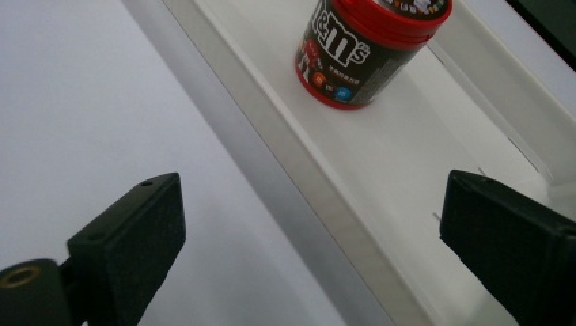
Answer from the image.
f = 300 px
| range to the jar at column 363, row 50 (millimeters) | 153 |
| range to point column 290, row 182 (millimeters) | 173 |
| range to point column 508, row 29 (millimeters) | 327 |
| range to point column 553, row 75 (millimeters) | 317 |
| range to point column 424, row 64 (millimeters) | 249 |
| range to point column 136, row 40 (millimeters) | 178 |
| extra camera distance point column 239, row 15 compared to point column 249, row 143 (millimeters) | 35 |
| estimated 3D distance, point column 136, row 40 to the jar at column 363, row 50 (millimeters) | 134 |
